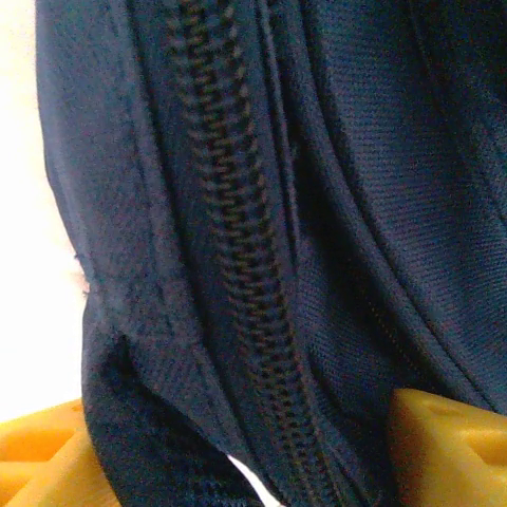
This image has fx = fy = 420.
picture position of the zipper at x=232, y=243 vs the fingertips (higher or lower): Higher.
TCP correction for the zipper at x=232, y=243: 5 millimetres left, 49 millimetres up.
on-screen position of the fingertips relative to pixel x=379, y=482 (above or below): Above.
